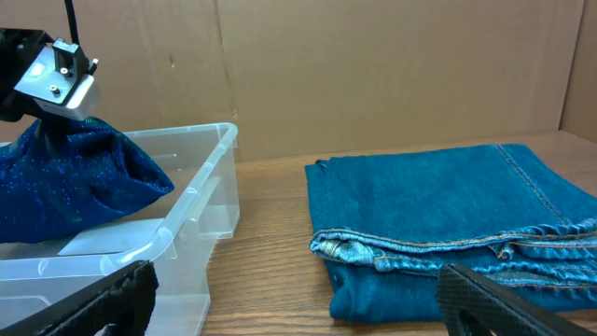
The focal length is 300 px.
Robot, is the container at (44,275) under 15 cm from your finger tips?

Nope.

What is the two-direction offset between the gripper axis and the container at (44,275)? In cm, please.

15.9 cm left / 7.0 cm down.

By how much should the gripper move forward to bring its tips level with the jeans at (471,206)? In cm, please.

21.4 cm.

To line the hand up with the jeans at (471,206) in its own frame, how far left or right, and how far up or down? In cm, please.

19.3 cm right / 10.7 cm down.

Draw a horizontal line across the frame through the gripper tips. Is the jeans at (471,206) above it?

Yep.

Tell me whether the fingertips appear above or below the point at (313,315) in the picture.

Above.

